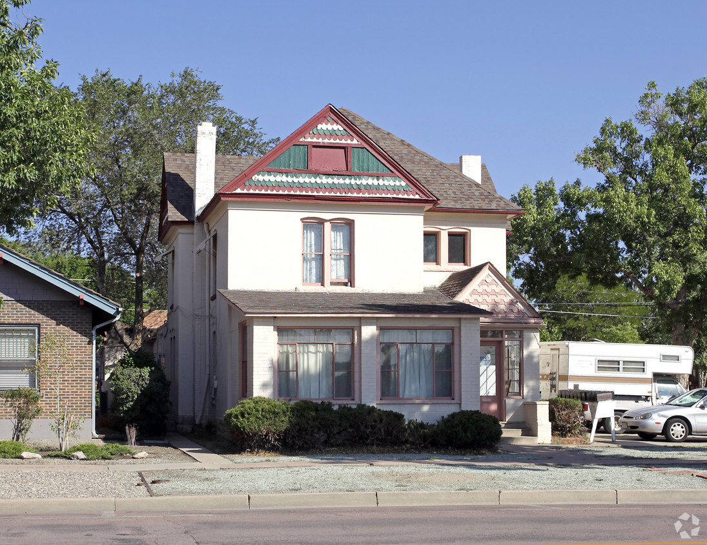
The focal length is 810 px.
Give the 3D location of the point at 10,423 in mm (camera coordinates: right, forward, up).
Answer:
(-8245, 19484, -3641)

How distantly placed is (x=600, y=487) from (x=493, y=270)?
11363mm

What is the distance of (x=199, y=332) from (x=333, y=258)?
624cm

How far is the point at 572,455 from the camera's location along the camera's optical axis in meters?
18.3

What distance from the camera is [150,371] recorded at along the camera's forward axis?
23766 mm

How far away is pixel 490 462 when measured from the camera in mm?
16766

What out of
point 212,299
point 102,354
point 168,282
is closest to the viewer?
point 212,299

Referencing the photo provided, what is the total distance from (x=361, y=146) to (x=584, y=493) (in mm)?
12801

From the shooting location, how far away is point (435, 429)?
19.4m

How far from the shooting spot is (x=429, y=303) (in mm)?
21328

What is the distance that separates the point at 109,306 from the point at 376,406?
23.2 feet

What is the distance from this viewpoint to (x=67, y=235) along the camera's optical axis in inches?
1533

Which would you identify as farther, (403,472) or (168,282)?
(168,282)

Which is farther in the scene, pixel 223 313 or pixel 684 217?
pixel 684 217

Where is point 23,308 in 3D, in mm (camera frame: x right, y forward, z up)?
(-8144, 20000, -900)

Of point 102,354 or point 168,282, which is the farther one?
point 102,354

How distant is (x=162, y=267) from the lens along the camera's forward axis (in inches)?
1544

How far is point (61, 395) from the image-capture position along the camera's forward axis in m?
20.0

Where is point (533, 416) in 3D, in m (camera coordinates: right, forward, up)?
(4.92, 22.14, -3.93)

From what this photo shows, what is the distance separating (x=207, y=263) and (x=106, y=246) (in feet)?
51.8

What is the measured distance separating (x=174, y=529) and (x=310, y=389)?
35.5 feet

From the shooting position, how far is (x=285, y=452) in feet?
60.4

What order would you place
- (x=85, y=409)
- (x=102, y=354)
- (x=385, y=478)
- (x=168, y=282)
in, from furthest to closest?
(x=102, y=354) → (x=168, y=282) → (x=85, y=409) → (x=385, y=478)
